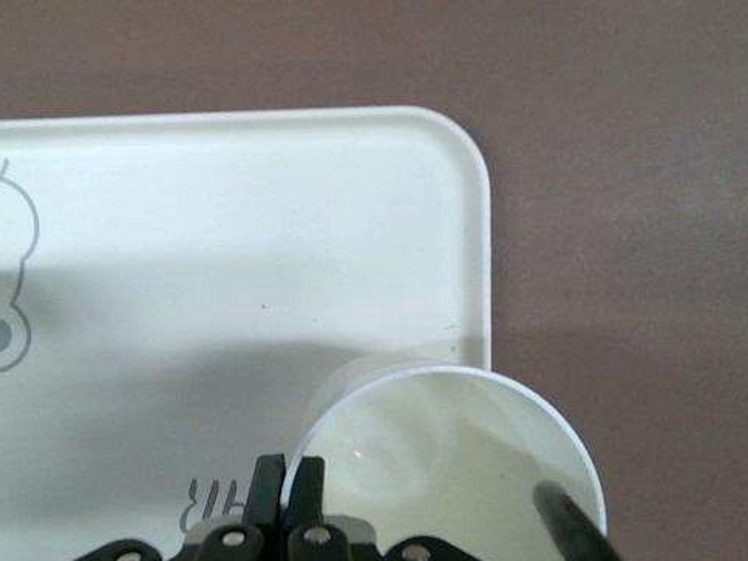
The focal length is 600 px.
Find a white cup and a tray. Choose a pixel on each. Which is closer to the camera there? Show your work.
White cup: at (439, 452), depth ≈ 20.7 cm
Tray: at (155, 282), depth ≈ 24.6 cm
Depths: 20.7 < 24.6
Closer to the camera: white cup
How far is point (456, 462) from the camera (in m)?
0.202
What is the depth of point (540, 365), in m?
0.239
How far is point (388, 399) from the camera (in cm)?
21.7
